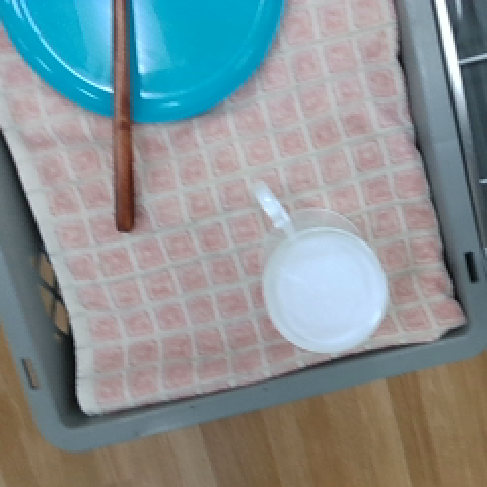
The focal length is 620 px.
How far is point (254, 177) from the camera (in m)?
0.391
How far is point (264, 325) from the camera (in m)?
0.408
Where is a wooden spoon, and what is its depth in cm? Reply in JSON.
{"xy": [124, 155], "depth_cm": 37.9}
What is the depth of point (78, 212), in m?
0.403
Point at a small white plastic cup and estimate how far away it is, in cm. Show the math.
Position in the image: (323, 279)
Edges: (265, 270), (379, 262)
Apparent size = √((379 - 265)² + (270 - 262)²) = 114 px
True size ≈ 6.1 cm
Depth = focal length · true size / apparent size = 620 · 6.1 / 114 = 33.2 cm
